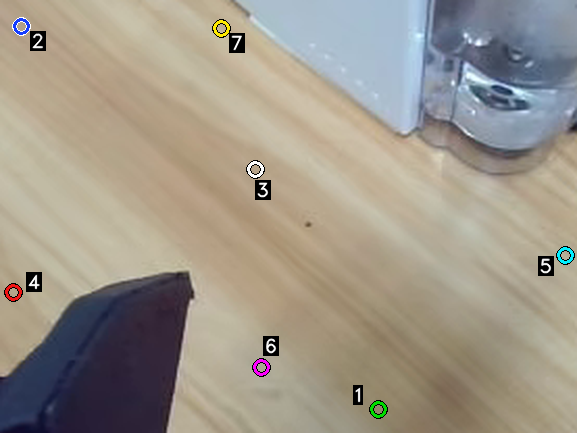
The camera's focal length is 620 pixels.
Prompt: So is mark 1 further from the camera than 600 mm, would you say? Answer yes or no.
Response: no

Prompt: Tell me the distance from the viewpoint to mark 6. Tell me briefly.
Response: About 300 mm from the camera.

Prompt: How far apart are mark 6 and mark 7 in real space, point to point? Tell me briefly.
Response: Just about 211 mm.

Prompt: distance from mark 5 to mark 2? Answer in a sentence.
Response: It comes to 344 mm.

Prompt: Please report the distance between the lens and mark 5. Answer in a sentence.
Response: It's 305 mm away.

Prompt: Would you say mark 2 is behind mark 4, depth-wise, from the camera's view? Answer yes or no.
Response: yes

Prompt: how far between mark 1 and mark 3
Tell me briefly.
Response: roughly 147 mm

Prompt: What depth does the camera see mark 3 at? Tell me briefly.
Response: About 352 mm from the camera.

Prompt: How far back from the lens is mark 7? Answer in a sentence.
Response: I'd say 401 mm.

